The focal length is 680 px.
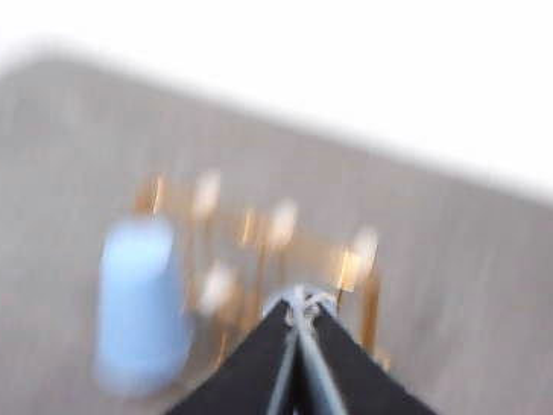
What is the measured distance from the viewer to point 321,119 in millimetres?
974

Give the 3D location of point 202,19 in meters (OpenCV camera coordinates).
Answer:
(-0.109, -0.279, 1.008)

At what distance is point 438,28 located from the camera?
33.19 inches

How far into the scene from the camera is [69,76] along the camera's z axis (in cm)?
106.1

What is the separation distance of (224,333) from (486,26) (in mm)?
477

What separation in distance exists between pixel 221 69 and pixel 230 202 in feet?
0.98

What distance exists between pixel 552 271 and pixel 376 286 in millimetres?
309

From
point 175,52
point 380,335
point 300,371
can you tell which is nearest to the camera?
point 300,371

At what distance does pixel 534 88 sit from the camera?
82.7 centimetres

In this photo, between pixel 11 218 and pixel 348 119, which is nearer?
pixel 11 218

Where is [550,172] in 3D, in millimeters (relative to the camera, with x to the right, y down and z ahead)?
(357, -46, 879)

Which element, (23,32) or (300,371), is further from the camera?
(23,32)

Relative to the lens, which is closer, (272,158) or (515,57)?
(515,57)

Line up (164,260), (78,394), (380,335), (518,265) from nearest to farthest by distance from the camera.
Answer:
(164,260), (78,394), (380,335), (518,265)

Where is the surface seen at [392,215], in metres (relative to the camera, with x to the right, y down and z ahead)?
(0.139, 0.009, 0.815)

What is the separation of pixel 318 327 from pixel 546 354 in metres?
0.60

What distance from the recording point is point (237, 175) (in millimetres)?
873

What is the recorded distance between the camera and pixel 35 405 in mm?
618

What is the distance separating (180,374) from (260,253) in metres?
0.17

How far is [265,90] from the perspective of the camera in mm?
1030

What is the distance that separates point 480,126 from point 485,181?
80 millimetres

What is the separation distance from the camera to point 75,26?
1.13 meters

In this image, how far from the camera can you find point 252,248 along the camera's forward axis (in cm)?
77.1
